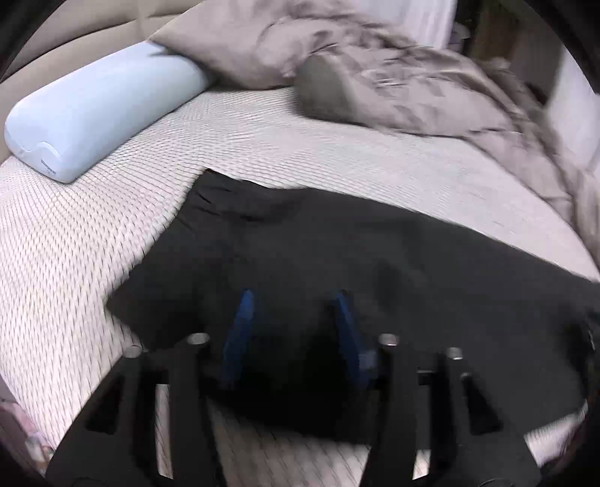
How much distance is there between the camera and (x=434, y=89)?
16.45 inches

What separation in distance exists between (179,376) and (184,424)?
21mm

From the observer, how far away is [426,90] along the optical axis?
1.381 ft

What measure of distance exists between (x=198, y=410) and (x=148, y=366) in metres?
0.029

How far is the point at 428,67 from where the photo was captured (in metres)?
0.460

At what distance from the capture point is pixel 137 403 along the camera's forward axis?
0.149 ft

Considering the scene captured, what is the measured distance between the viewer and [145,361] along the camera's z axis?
63 millimetres

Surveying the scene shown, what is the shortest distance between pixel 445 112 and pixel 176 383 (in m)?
0.661

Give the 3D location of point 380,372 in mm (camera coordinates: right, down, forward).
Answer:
(30, 46, 67)

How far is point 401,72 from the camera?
0.451 meters

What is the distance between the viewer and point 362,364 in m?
0.069

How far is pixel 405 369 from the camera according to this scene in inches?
2.42

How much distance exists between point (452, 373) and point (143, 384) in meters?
0.107

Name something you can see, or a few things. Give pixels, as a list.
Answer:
- black fabric pants (337,255)
- white honeycomb-patterned mattress (93,239)
- pale blue cylindrical bolster pillow (98,109)

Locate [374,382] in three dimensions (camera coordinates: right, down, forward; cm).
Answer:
(2.8, 4.9, 6.5)
